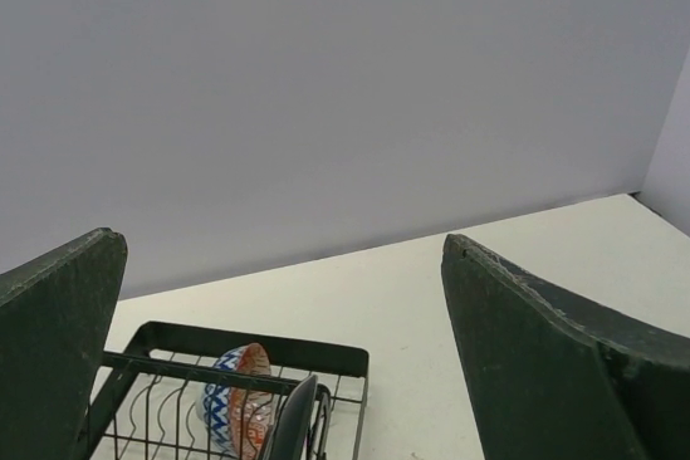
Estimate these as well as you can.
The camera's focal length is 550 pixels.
(1) how much left or right till im lined up with the black plate at (299,429)
Solution: right: 6 millimetres
(2) Depth estimate for the black plate at (299,429), please.
1. 577 millimetres
2. 1259 millimetres
3. 264 millimetres
4. 121 millimetres
Solution: 3.
